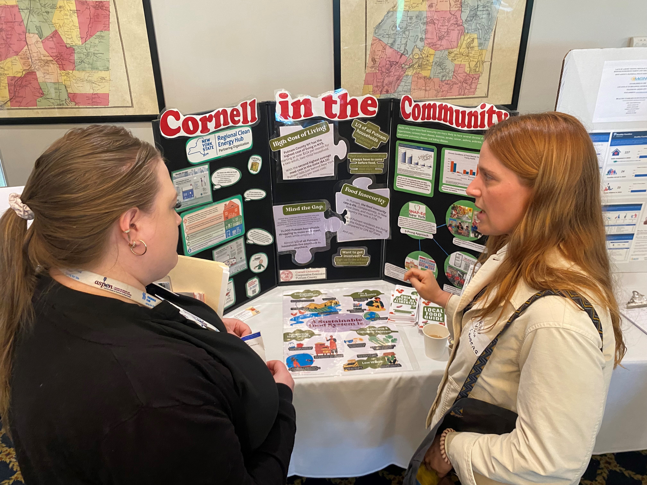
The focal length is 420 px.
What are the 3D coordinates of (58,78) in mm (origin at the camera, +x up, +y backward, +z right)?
(770, -1979, -1240)

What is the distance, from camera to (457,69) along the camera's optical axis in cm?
199

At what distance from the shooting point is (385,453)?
1.52m

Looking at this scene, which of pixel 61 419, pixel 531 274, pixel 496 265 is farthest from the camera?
pixel 496 265

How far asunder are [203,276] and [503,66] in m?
1.69

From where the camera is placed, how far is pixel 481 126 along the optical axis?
1.46 metres

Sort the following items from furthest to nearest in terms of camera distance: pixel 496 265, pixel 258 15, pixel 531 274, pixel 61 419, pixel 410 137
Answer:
pixel 258 15 > pixel 410 137 > pixel 496 265 > pixel 531 274 > pixel 61 419

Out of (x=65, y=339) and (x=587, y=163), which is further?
(x=587, y=163)

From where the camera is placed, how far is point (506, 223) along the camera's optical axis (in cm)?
98

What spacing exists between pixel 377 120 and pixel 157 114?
113 cm

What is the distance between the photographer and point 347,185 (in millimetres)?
1719

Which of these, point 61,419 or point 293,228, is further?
point 293,228

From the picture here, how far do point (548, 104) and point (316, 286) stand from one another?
1487mm

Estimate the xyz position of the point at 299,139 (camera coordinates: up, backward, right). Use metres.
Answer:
(0.39, -1.60, -0.09)

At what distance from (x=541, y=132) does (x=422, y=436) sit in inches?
43.0

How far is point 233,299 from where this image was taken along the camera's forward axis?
1701 mm

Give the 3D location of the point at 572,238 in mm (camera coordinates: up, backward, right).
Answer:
(8, -904, 533)

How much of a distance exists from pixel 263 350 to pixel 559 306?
772mm

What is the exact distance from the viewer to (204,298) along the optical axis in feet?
4.40

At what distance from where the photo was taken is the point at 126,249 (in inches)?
29.8

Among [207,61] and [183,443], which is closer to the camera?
[183,443]

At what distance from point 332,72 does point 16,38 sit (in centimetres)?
144

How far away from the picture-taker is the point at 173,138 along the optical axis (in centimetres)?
137
